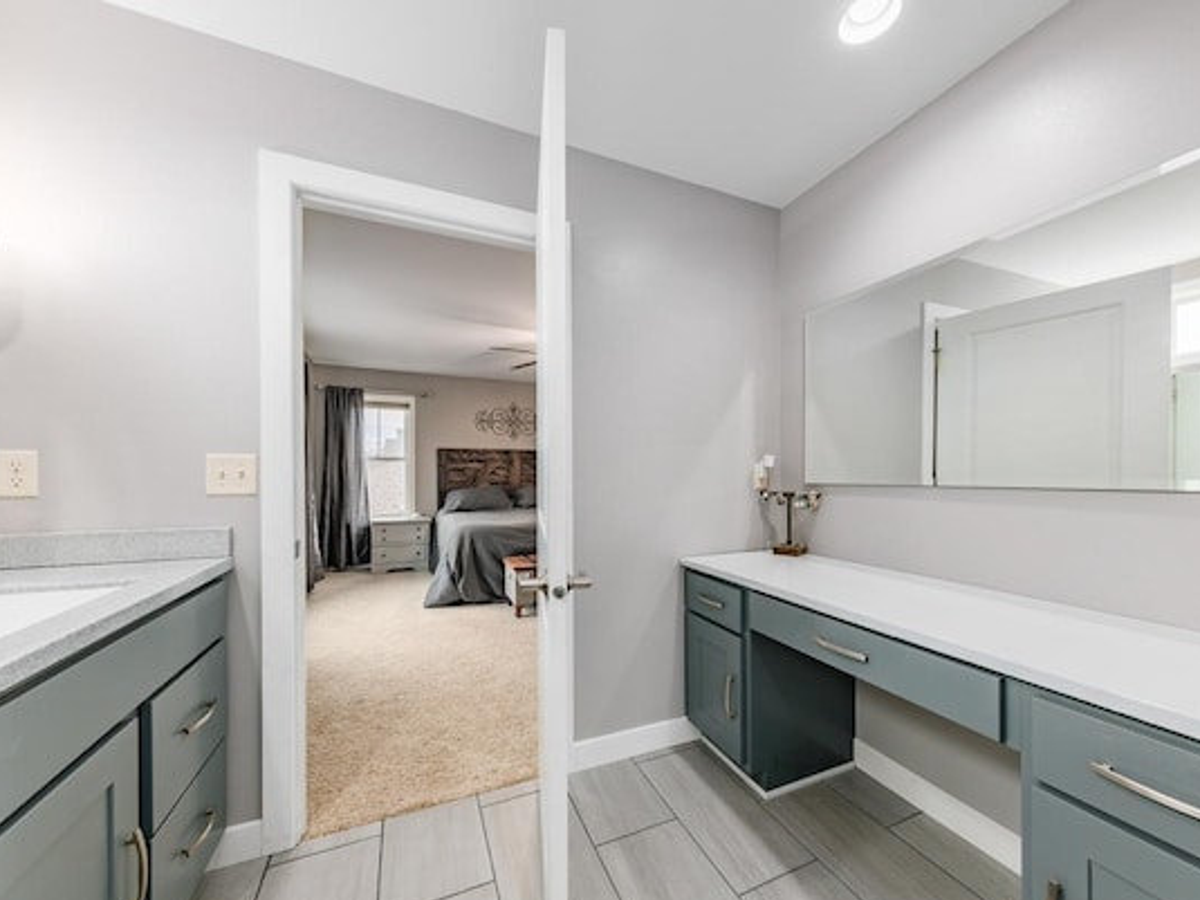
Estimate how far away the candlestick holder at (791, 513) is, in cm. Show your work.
Opposite edges: (791, 489), (791, 556)
True size ≈ 28.3 cm
Size in the image = 556 - 489 = 67 px
Focal length ≈ 480 px
Distance = focal length * true size / size in the image = 480 * 28.3 / 67 = 202.7 cm
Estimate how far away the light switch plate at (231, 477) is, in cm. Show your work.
Opposite edges: (205, 474), (257, 474)
True size ≈ 15.3 cm
Size in the image = 257 - 205 = 52 px
Distance = focal length * true size / size in the image = 480 * 15.3 / 52 = 141.2 cm
